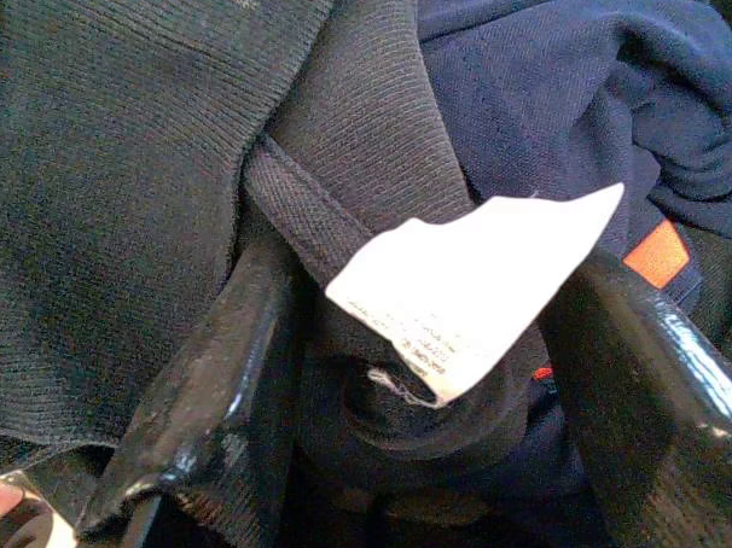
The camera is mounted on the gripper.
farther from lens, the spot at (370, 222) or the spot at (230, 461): The spot at (370, 222).
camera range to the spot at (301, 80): 87 mm.
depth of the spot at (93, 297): 95 mm.
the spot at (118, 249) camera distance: 95 mm.
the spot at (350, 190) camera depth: 85 mm.
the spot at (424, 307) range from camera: 71 mm.
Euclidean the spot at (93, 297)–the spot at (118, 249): 11 mm.
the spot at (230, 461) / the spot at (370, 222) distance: 44 mm.
